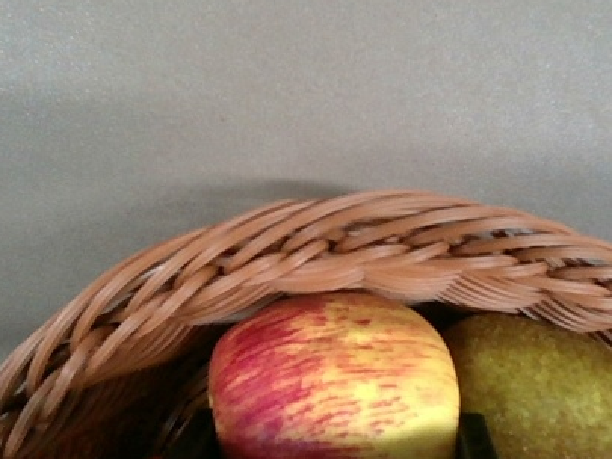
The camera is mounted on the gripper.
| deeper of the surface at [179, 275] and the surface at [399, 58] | the surface at [399, 58] |
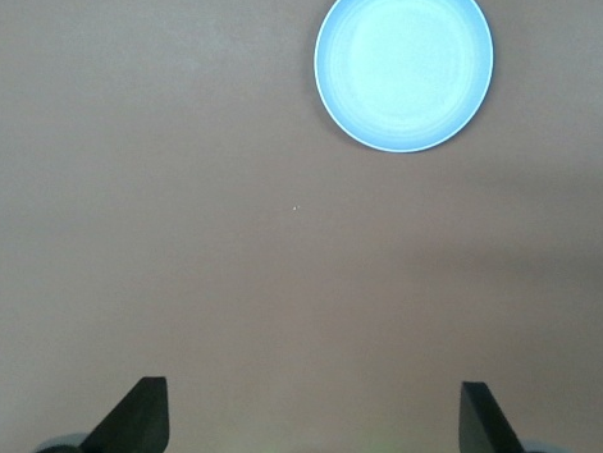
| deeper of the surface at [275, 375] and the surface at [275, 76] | the surface at [275, 375] |
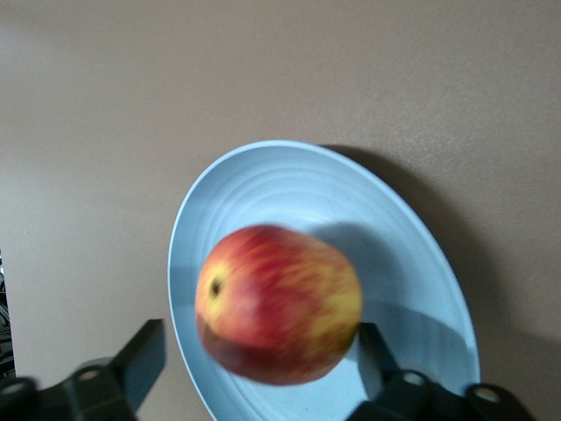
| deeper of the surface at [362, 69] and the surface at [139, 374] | the surface at [362, 69] |
